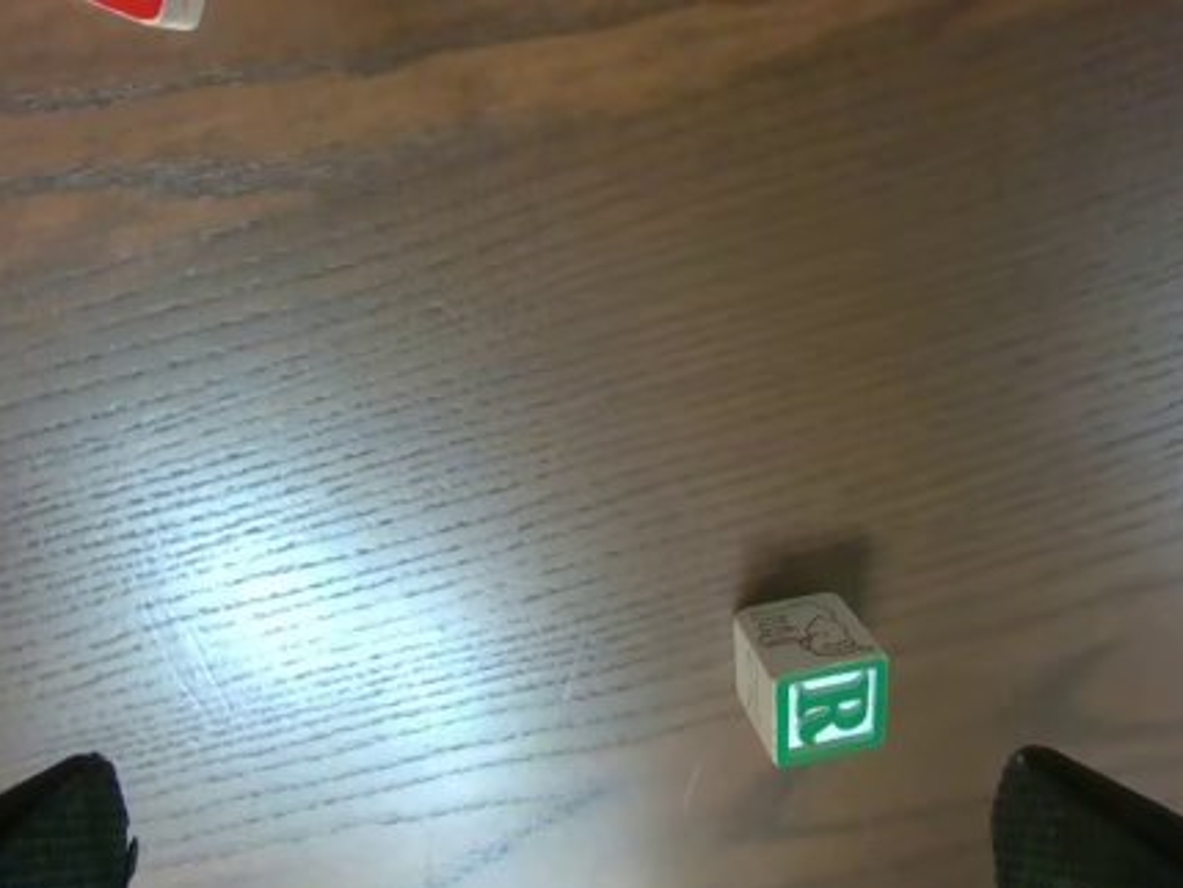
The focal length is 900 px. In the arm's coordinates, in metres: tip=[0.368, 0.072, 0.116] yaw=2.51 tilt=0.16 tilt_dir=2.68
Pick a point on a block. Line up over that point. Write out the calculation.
Block: pixel (812, 663)
Where the gripper would land: (461, 429)
Gap right in the image ≈ 0.084 m
Gap up in the image ≈ -0.057 m
Image right, in the arm's axes = (cos(yaw), sin(yaw)) = (cos(2.51), sin(2.51)) = (-0.807, 0.590)
Image up, in the arm's axes = (-sin(yaw), cos(yaw)) = (-0.590, -0.807)
Move = gap right × image right + gap up × image up = 0.084 × (-0.807, 0.590) + (-0.057) × (-0.590, -0.807) = (-0.034, 0.096) m
Target = tip + move = (0.368, 0.072) + (-0.034, 0.096) = (0.334, 0.168) m
Length of the move = √((-0.034)² + 0.096²) = 0.102 m
Lined up to begin with (within 0.02 m)? 0.102 ≥ 0.02, so no
